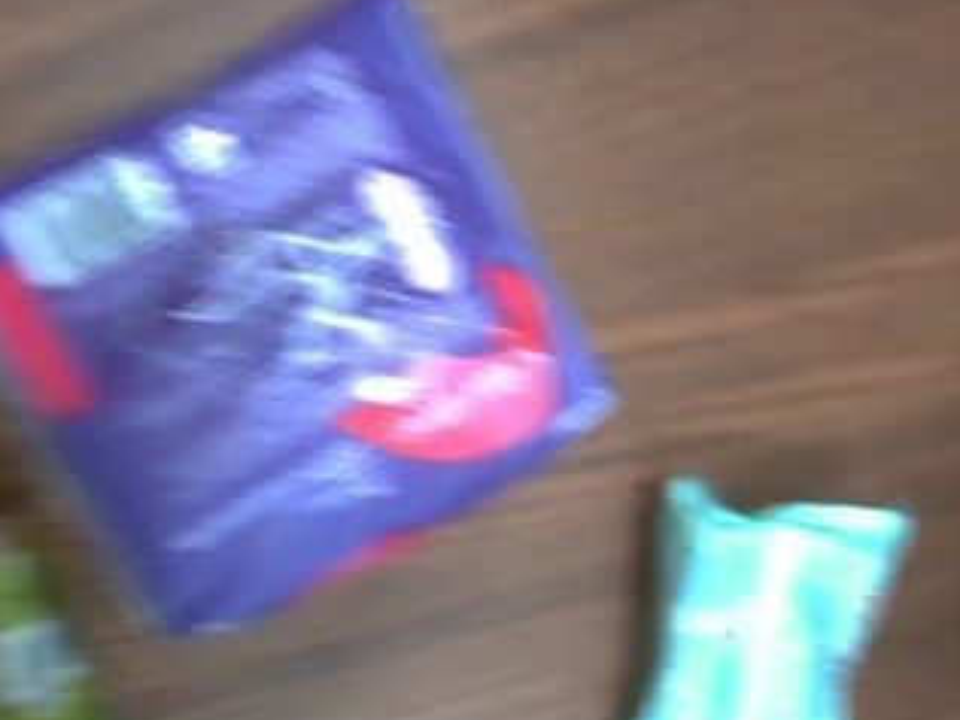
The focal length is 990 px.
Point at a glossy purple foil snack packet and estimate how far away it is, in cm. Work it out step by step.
Pixel: (253, 296)
Edge pixels: (36, 439), (513, 196)
Size in pixels = √((513 - 36)² + (439 - 196)²) = 535 px
Actual size ≈ 12.7 cm
Depth = focal length · actual size / size in pixels = 990 · 12.7 / 535 = 23.5 cm
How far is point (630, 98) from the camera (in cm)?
30.1
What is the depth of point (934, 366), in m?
0.329
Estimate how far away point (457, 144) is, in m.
0.236
